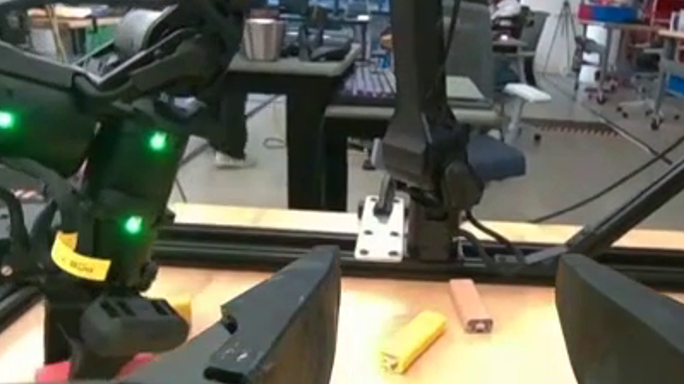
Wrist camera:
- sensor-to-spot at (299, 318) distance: 7.6 cm
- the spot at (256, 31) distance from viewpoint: 113.3 cm
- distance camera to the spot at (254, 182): 321.5 cm
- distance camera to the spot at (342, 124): 112.3 cm
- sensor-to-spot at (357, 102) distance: 113.6 cm
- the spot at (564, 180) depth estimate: 316.0 cm
